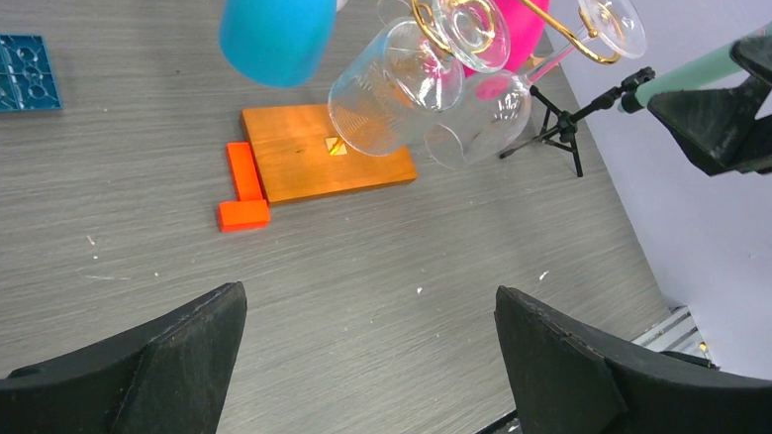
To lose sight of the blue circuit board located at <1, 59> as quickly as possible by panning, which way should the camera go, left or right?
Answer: right
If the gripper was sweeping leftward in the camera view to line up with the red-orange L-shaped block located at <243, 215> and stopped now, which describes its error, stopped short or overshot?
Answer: stopped short
